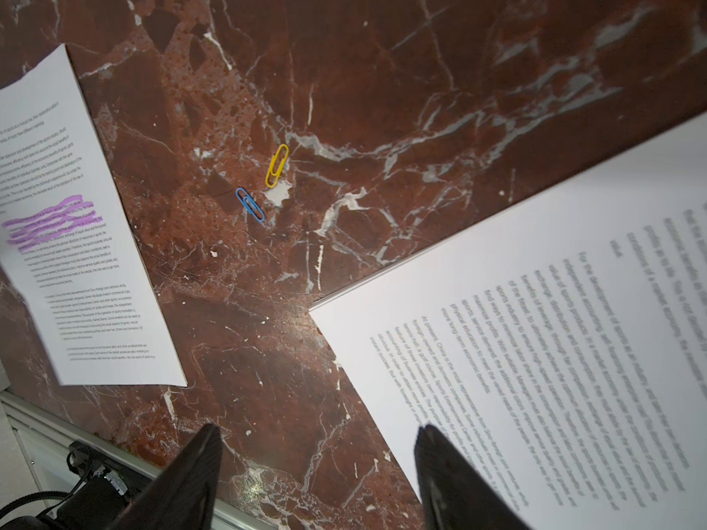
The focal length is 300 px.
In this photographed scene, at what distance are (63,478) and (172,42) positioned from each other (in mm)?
703

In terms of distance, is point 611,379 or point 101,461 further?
point 101,461

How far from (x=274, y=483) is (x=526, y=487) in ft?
0.72

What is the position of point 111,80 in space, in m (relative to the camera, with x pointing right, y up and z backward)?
(-0.188, 0.134, -0.210)

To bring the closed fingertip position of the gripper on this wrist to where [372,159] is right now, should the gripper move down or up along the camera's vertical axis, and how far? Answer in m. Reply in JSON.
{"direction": "up", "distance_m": 0.108}

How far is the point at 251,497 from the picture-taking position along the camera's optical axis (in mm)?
313

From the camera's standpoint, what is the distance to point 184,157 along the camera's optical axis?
0.696ft

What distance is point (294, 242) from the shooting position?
20.7 centimetres

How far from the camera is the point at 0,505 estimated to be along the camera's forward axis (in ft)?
1.59

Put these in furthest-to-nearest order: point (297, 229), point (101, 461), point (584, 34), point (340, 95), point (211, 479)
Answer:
point (101, 461) → point (297, 229) → point (340, 95) → point (584, 34) → point (211, 479)

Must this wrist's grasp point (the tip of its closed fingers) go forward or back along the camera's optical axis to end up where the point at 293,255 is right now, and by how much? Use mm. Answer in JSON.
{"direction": "forward", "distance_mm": 116}

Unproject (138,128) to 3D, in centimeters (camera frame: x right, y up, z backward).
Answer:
(-16.9, 10.0, -21.5)

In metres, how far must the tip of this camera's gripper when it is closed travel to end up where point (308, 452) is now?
0.20

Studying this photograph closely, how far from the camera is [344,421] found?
0.24 meters

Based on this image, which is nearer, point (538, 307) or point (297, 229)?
point (538, 307)

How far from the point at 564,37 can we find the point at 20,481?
0.98 metres

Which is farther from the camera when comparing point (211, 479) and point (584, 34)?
point (584, 34)

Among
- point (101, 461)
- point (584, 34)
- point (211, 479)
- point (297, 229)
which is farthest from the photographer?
point (101, 461)

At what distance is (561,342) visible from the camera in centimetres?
17.8

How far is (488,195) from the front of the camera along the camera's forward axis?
167mm

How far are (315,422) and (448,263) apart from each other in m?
0.17

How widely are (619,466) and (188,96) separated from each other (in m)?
0.34

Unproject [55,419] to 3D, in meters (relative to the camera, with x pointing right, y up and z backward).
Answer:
(-0.482, -0.234, -0.421)

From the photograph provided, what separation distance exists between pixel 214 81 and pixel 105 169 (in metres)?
0.14

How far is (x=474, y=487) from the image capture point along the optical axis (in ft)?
0.23

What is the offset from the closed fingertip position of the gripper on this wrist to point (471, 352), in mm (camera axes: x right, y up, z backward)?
(83, 1, -101)

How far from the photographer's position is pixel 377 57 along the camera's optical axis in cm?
16.2
